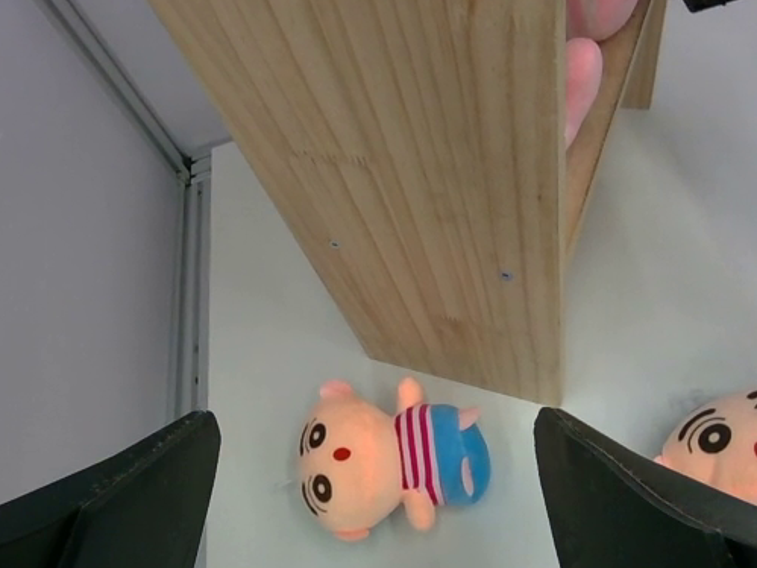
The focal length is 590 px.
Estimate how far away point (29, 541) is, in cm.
7.1
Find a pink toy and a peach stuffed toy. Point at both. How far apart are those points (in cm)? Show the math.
Pink toy: at (599, 6), depth ≈ 39.2 cm
Peach stuffed toy: at (367, 460), depth ≈ 48.2 cm
Difference across the image ≈ 35.5 cm
Depth difference = 48.2 - 39.2 = 9.0 cm
Total distance = √(difference across the image² + depth difference²) = √(35.5² + 9.0²) = 36.6 cm
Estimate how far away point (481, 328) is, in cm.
46.5
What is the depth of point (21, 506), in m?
0.09
